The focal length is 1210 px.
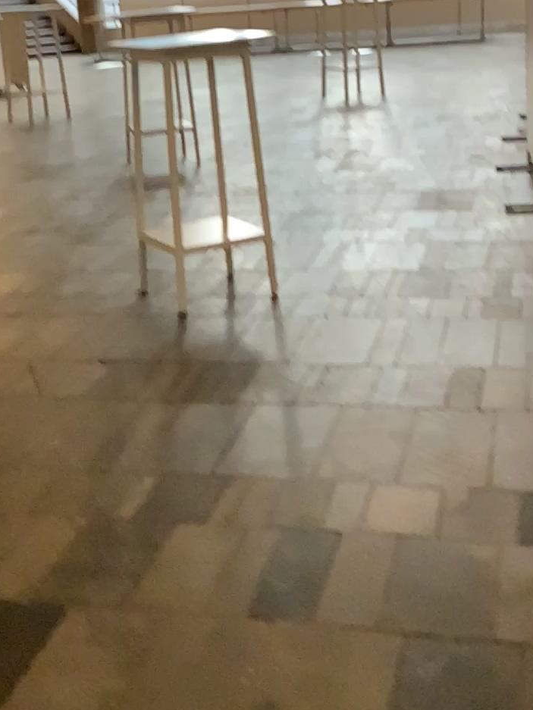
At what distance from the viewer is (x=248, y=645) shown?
2827mm

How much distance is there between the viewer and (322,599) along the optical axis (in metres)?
3.01

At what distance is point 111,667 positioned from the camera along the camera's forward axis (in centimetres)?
277

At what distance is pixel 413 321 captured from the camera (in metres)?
5.00

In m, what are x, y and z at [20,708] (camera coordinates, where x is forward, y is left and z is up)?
(2.64, 0.52, -0.75)

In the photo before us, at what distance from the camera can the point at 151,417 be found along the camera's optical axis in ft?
13.9

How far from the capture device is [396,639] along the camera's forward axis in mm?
2829

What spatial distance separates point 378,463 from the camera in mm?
3762

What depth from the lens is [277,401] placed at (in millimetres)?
4316

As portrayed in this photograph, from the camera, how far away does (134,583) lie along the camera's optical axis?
10.3 feet
